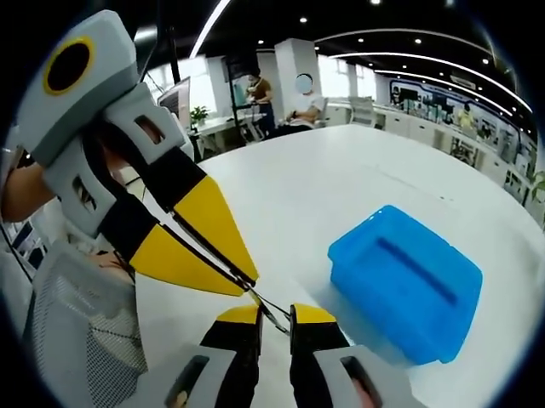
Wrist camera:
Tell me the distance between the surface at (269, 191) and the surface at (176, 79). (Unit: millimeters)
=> I get 748 mm.
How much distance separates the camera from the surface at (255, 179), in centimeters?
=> Looks like 42.3 cm.
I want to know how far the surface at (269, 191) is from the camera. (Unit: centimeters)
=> 36.9 cm.
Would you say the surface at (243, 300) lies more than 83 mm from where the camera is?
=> yep
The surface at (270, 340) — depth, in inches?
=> Estimated at 5.8 in.
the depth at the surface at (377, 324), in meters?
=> 0.133 m or so.
